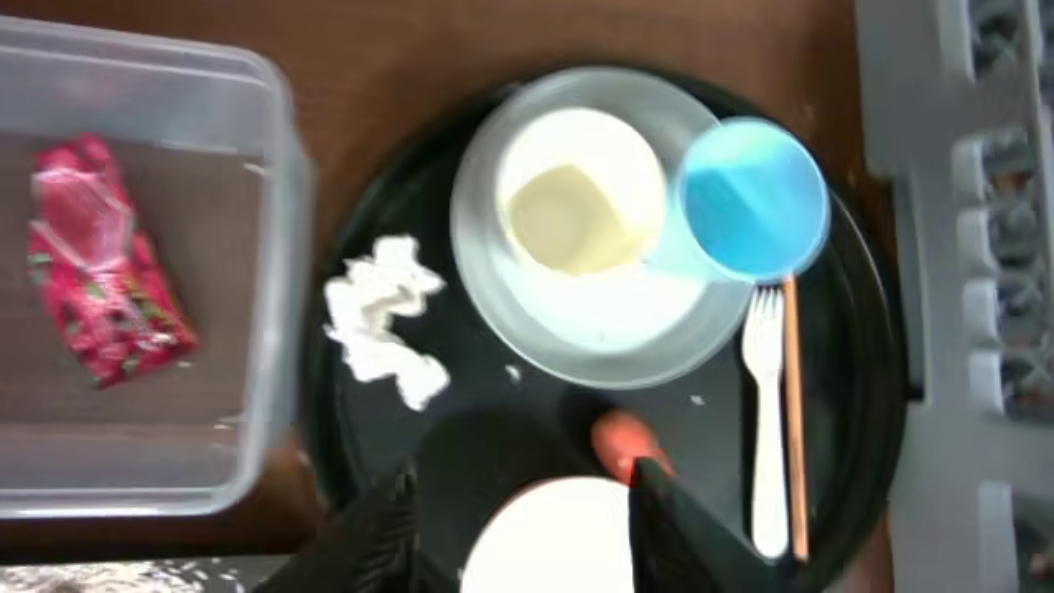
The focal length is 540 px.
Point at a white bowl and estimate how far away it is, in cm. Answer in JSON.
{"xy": [560, 557], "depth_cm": 29.1}
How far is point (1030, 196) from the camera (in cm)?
27.8
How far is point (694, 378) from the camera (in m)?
0.332
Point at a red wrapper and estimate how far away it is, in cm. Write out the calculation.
Pixel: (104, 261)
Edges: (44, 151), (142, 373)
Apparent size = sqrt((142 - 44)**2 + (373 - 151)**2) = 243 px
Actual size ~ 12.6 cm
Depth = focal length * actual size / apparent size = 540 * 12.6 / 243 = 28.0 cm
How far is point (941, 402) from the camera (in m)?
0.317
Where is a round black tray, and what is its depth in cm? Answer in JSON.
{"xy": [848, 414], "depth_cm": 34.5}
